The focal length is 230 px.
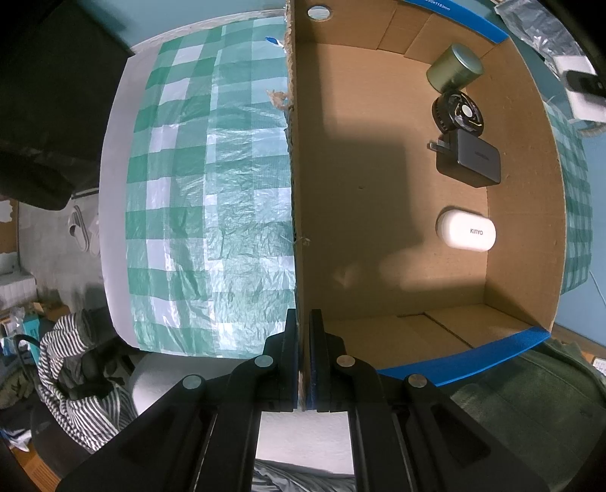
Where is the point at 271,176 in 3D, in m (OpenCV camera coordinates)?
(-0.025, -0.067, 0.190)

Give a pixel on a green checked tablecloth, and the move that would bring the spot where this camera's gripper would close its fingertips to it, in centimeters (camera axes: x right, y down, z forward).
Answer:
(212, 197), offset (-7.8, -8.6, 6.0)

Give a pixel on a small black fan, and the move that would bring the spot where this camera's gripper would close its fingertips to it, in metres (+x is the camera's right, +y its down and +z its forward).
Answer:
(458, 113), offset (0.155, -0.174, 0.026)

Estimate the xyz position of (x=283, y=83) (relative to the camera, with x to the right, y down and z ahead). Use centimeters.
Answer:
(-1.7, -16.5, 17.9)

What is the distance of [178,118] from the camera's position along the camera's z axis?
18.0 cm

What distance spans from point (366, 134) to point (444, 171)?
85 millimetres

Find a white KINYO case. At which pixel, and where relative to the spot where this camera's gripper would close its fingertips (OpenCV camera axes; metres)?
[466, 231], offset (0.150, -0.057, 0.042)

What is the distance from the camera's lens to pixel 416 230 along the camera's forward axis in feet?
0.65

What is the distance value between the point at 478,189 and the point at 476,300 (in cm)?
12.4

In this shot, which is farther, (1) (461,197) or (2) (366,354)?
(1) (461,197)

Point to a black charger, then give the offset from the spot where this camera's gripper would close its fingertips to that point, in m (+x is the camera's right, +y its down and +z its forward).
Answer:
(470, 162), offset (0.151, -0.117, 0.024)

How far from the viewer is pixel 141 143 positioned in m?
0.18

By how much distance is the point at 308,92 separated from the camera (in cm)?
18.0

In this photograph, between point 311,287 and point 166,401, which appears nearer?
point 166,401

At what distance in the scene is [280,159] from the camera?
189mm

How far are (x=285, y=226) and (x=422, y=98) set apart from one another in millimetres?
203

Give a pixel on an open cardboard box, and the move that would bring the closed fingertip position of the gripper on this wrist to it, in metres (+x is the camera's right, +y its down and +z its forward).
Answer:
[378, 189], offset (0.069, -0.093, 0.062)

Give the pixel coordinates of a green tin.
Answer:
(454, 68)

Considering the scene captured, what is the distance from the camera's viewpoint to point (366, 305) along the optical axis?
0.20 metres

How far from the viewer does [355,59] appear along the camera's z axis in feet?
0.57

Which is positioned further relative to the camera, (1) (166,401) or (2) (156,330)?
(2) (156,330)

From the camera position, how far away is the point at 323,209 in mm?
193

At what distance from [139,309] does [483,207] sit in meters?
0.39
